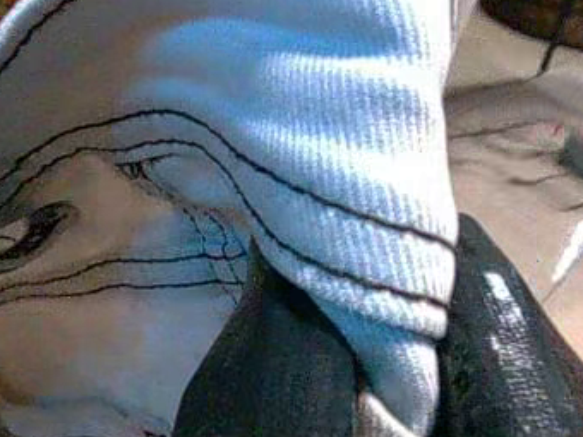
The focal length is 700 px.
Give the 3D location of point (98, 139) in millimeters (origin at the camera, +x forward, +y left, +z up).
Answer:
(96, 27, 11)

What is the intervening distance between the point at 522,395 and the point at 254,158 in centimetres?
3.3

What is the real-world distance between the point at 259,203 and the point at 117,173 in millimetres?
42

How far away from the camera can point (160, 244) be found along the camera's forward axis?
4.65 inches

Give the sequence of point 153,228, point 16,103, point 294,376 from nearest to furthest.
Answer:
point 294,376
point 16,103
point 153,228

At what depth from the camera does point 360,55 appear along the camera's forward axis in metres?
0.064

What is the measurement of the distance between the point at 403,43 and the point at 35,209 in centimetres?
6.9

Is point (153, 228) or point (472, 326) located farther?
point (153, 228)

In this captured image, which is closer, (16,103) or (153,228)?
(16,103)

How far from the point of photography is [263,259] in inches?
2.78

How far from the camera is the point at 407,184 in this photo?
0.209 ft

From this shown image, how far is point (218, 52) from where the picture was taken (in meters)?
0.073

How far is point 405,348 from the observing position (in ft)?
0.209

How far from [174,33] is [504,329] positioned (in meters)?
0.047

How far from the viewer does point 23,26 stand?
7.7cm

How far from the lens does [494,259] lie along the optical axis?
75mm

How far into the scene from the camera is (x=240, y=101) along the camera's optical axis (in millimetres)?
71

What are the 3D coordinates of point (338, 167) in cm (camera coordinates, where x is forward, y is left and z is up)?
(6.4, -0.4, 0.5)

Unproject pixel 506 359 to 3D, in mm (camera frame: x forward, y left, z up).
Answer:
(61, -19, -12)

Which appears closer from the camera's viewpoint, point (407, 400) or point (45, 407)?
point (407, 400)

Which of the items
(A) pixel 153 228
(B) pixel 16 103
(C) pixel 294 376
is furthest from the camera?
(A) pixel 153 228

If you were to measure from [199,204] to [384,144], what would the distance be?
40 mm
